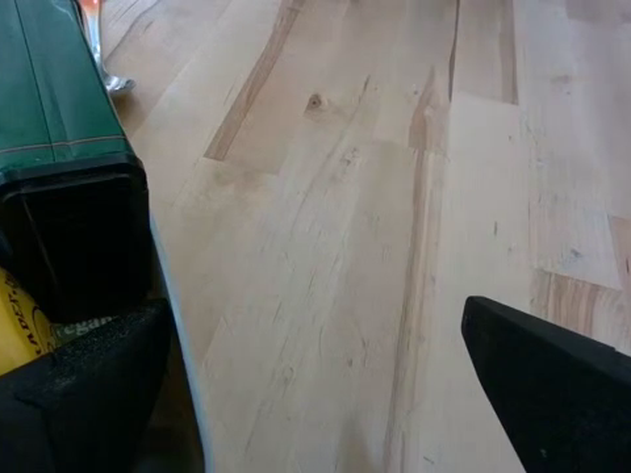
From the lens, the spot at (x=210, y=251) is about 201mm away.
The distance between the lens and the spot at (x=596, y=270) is 223mm.
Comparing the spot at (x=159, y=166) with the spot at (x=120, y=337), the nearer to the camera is the spot at (x=120, y=337).
